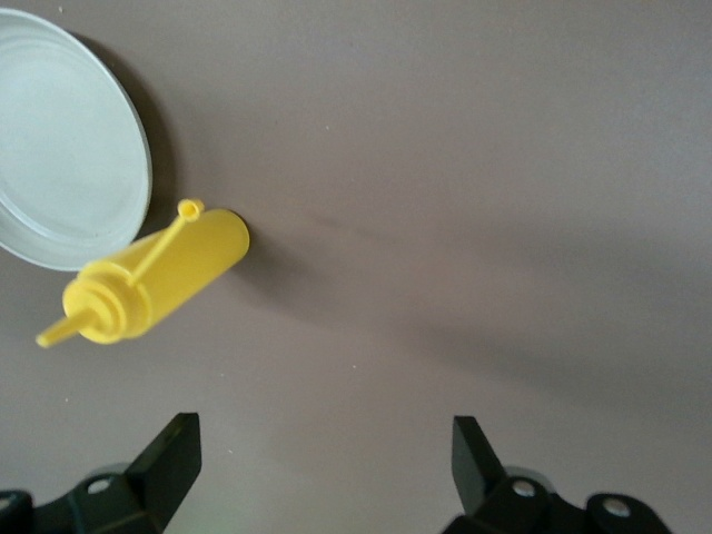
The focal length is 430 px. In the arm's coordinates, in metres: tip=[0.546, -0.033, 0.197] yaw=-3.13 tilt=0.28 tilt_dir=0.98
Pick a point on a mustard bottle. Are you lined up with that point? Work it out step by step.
Mustard bottle: at (150, 277)
Where the gripper would land: (382, 261)
Error right in the image ≈ -0.116 m
Error up in the image ≈ 0.027 m (as if seen from straight overhead; perspective puts the point's pixel below the landing spot)
Image right, in the arm's axes = (cos(yaw), sin(yaw)) = (cos(-3.13), sin(-3.13)) = (-1.000, -0.012)
Image up, in the arm's axes = (-sin(yaw), cos(yaw)) = (0.012, -1.000)
Move = error right × image right + error up × image up = -0.116 × (-1.000, -0.012) + 0.027 × (0.012, -1.000) = (0.116, -0.026) m
Goal = tip + move = (0.546, -0.033) + (0.116, -0.026) = (0.662, -0.059) m
Distance to move = √(0.116² + (-0.026)²) = 0.119 m
Lined up (within 0.02 m)? 0.119 ≥ 0.02, so no
